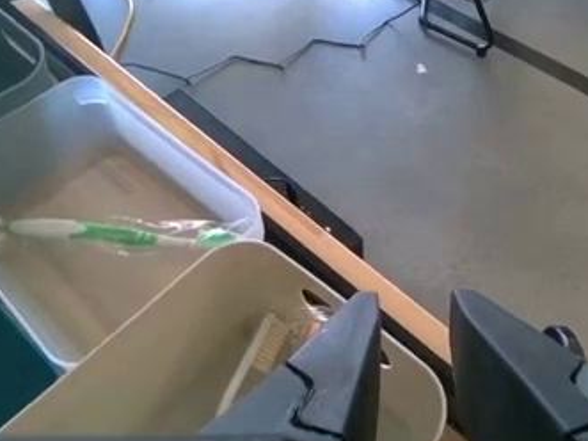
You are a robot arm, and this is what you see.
(1) What distance separates the white bin located at 146,386 from the camera, in inches?
Solution: 11.4 in
(2) Q: in the gripper's frame, how should the end effector translate to align with the white bin located at 146,386, in inches?
Solution: 4.9 in left and 5.1 in down
